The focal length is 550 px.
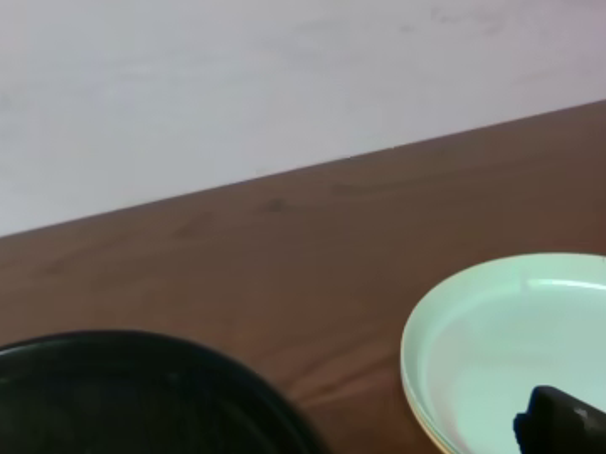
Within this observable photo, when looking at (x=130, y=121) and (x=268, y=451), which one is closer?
(x=268, y=451)

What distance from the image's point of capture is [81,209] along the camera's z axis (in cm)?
58.3

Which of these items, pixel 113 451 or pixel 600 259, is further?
pixel 600 259

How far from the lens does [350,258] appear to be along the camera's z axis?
0.452 meters

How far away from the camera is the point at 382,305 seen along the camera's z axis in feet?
1.292

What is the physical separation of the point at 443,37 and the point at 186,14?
0.273 m

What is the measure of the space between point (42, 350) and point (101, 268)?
13.4 centimetres

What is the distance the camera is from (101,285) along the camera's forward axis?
0.459 meters

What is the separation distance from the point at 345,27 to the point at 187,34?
16.2 cm

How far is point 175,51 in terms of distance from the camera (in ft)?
1.770

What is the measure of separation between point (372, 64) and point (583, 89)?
10.31 inches

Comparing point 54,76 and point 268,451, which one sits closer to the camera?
point 268,451

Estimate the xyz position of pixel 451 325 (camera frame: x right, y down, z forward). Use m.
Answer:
(0.088, 0.059, 0.336)

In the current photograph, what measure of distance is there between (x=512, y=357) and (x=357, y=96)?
1.195 feet

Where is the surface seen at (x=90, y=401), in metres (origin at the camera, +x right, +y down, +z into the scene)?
(-0.135, 0.111, 0.330)

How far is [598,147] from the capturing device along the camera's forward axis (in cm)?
57.9

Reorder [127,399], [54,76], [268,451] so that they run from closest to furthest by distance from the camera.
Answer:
[268,451], [127,399], [54,76]

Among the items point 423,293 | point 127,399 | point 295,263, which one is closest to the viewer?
point 127,399

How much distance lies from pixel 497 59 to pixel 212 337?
45.5 cm

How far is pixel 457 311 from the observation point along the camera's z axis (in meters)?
0.342

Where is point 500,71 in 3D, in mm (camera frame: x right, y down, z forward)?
(217, -172, 639)

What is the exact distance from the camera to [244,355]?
0.361 m

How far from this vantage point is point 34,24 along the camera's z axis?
49.5cm
